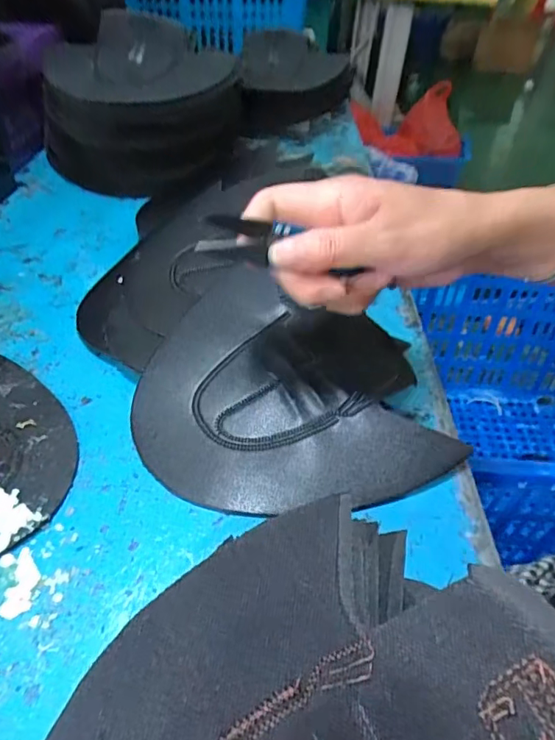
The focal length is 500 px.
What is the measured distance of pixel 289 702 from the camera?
0.150m

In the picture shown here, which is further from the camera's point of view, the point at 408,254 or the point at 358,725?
the point at 408,254

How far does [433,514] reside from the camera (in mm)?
262

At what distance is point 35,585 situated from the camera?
0.227 m

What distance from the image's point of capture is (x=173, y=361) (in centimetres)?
31.5

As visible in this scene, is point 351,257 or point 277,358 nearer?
point 351,257

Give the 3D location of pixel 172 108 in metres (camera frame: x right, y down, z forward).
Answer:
(-0.104, -0.260, 0.496)

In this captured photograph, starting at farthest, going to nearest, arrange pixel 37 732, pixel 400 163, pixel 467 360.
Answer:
pixel 400 163 → pixel 467 360 → pixel 37 732

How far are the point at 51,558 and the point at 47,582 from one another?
0.011m

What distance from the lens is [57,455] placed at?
0.275 metres

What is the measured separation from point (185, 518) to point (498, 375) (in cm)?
79.7

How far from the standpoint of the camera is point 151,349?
1.067ft

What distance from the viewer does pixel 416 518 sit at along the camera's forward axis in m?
0.260

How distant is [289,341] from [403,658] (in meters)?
0.198

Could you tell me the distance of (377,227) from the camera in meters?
0.246

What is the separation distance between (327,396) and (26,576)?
17.9 cm

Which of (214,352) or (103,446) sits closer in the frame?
(103,446)

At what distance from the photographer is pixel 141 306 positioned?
13.84 inches

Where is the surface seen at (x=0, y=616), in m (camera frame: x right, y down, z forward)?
(-0.120, 0.107, 0.215)

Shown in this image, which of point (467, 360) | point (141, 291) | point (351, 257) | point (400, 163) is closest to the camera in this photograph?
point (351, 257)

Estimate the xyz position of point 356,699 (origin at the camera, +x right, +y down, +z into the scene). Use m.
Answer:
(0.024, 0.100, 0.151)

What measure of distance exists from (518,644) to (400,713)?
0.041m

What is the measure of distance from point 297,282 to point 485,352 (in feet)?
2.351
